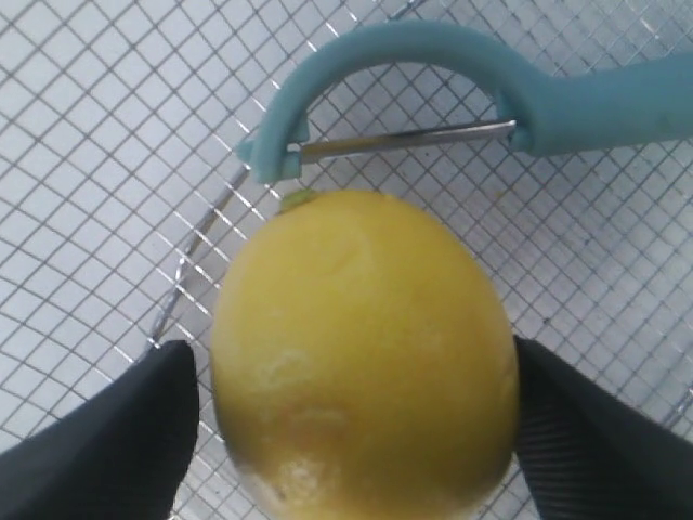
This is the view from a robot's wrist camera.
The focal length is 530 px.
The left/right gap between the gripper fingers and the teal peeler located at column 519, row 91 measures 4 centimeters right.
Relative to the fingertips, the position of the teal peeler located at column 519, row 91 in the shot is higher.
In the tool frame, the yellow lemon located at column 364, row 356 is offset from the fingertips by 0 centimeters right, 3 centimeters up and 3 centimeters back.
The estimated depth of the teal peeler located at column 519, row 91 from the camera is 12 centimeters.
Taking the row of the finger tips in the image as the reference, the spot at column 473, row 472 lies below it.
